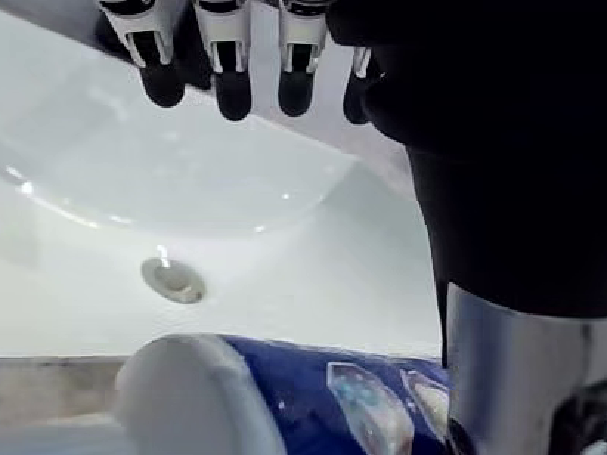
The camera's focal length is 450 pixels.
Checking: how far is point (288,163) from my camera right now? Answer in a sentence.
Point (288,163) lies at roughly 0.450 m from the camera.
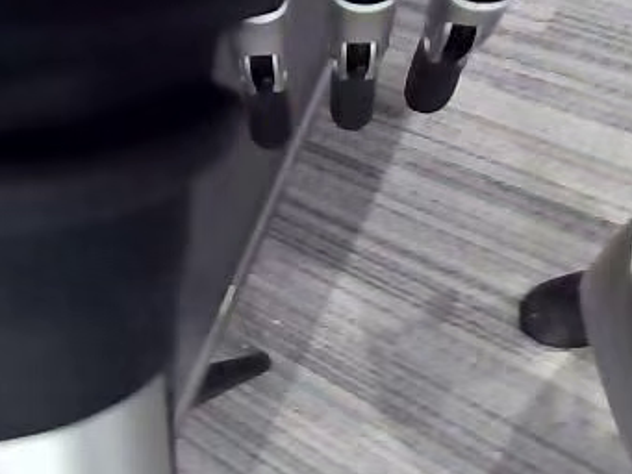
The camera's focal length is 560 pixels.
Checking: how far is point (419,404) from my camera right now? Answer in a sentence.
Point (419,404) lies at roughly 0.636 m from the camera.
